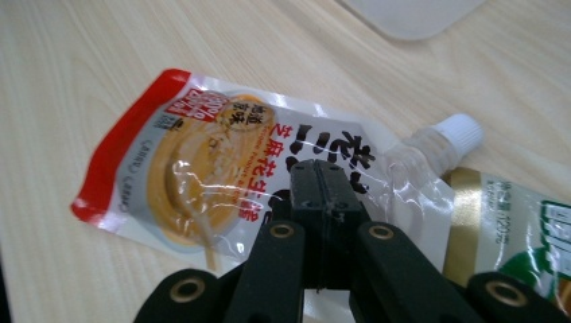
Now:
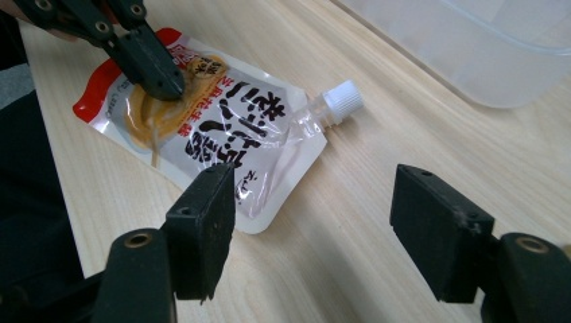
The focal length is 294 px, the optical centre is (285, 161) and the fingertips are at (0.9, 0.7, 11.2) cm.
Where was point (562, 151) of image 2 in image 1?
[469, 80]
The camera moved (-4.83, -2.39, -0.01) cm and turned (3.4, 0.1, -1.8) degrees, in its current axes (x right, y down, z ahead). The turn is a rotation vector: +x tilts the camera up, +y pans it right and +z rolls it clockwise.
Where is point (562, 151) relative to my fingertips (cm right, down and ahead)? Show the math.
In image 1: (469, 80)
Lens distortion: small
Corrected for the turn = (469, 80) rotated by (-3.4, -0.1, 1.8) degrees = (468, 104)
Disparity in x = 468 - 562 = -94 px
Pixels from centre = 468 - 285 = 183 px
Depth = (focal length * move right - pixels from centre * move ahead) / disparity = (294 * (-4.83) - 183 * (-0.01)) / (-94) = (-1420.02 - (-1.83)) / (-94) = -1418.19 / (-94) = 15.1 cm
Right of the camera ≈ 14.4 cm
Down from the camera ≈ -0.5 cm
Offset = (right, down, depth) - fingertips = (14.4, -0.5, 15.1) - (0.9, 0.7, 11.2) = (13.5, -1.2, 3.9) cm
Is that point where the fingertips would close? no
